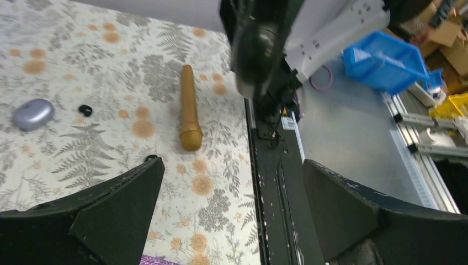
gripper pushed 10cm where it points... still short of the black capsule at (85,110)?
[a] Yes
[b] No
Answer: a
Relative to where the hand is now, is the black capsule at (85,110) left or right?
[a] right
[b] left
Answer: b
